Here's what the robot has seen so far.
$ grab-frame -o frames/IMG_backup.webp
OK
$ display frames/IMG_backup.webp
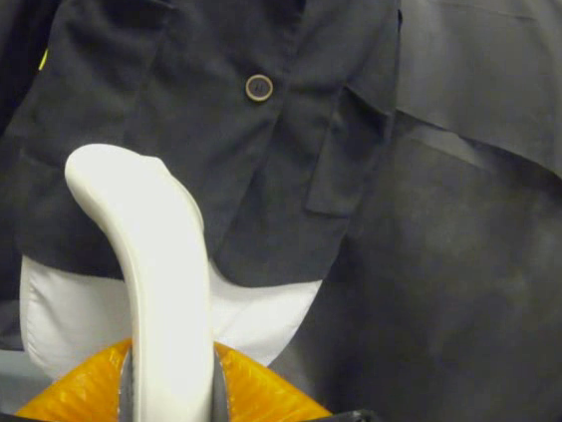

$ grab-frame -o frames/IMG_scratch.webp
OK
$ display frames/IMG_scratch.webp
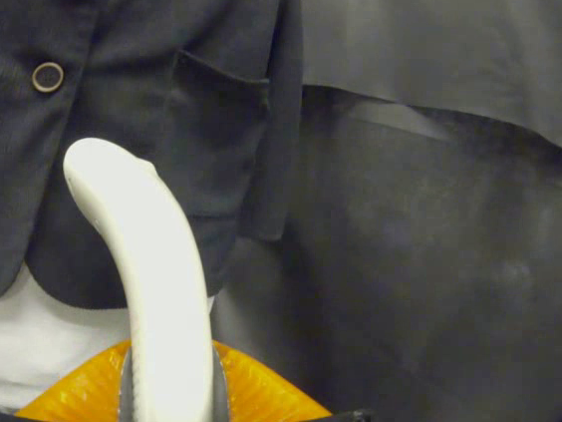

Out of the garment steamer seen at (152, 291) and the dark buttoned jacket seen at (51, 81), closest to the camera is the garment steamer.
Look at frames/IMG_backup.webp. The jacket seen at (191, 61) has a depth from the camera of 209 millimeters.
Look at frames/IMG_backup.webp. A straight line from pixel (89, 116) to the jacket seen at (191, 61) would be 90 millimeters long.
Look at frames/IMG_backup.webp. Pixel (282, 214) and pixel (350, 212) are 89 millimeters apart.
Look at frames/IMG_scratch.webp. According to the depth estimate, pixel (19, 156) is 150 millimeters from the camera.
